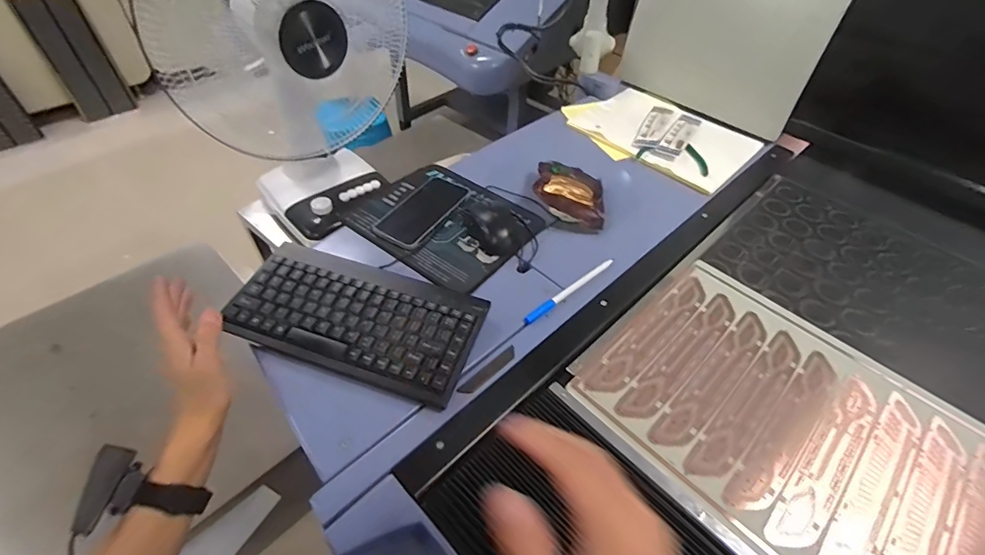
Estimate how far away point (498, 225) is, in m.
0.65
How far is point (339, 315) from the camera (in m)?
0.53
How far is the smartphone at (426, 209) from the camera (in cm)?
69.7
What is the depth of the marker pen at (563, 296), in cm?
60.6
